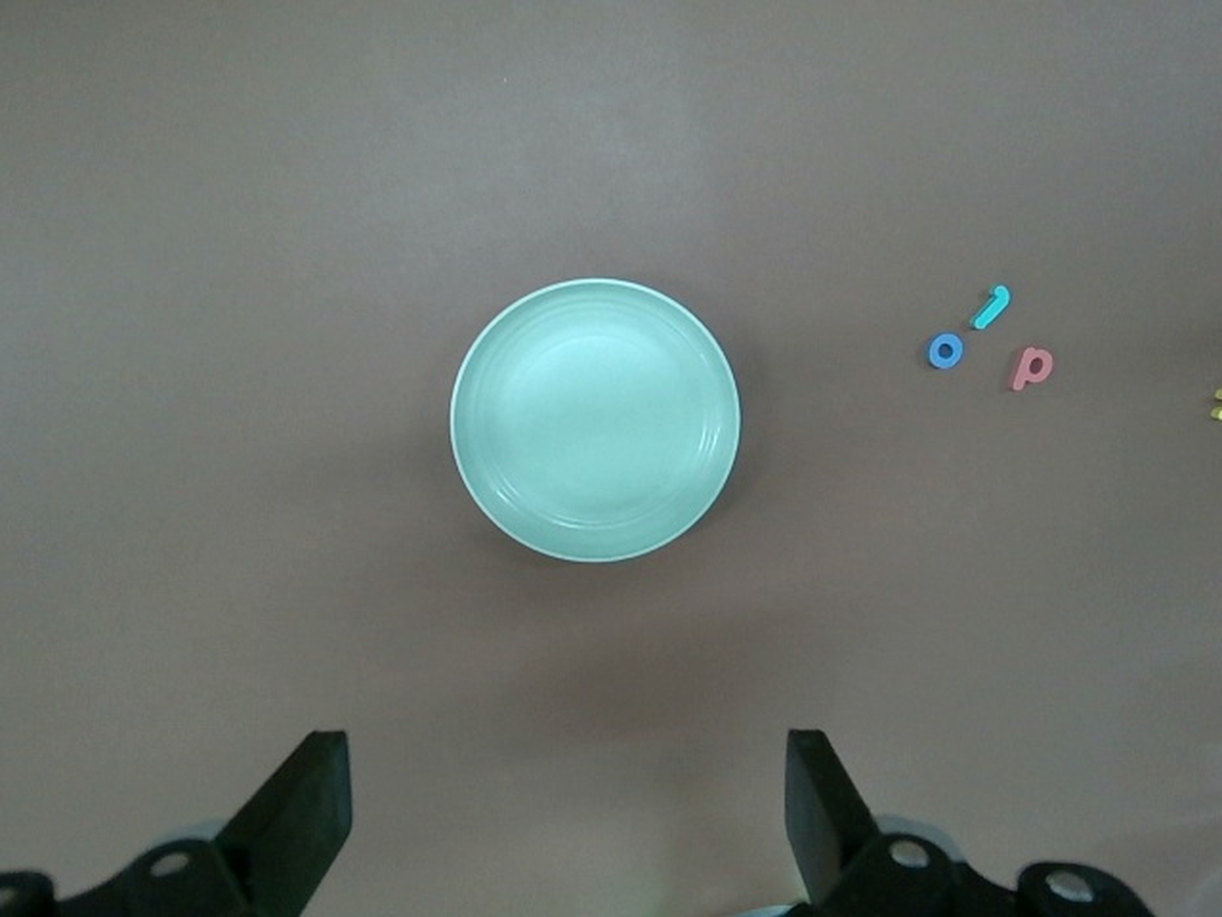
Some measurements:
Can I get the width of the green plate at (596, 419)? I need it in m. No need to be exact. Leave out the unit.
0.20
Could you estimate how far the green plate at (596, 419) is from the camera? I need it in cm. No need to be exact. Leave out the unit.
53
